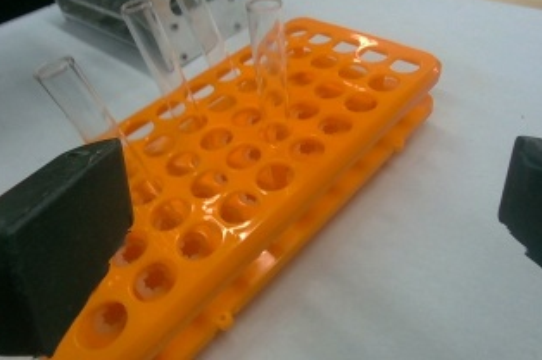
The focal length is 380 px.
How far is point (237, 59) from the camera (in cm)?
25.7
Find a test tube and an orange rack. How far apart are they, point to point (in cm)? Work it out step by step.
Test tube: pixel (264, 6), depth ≈ 15.3 cm
Orange rack: pixel (245, 192), depth ≈ 17.2 cm
Offset in the image plane ≈ 7.9 cm
Depth offset = 17.2 - 15.3 = 1.9 cm
Total distance = sqrt(offset in the image plane^2 + depth offset^2) = sqrt(7.9^2 + 1.9^2) = 8.1 cm
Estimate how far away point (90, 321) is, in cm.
14.0
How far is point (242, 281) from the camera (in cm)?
16.7
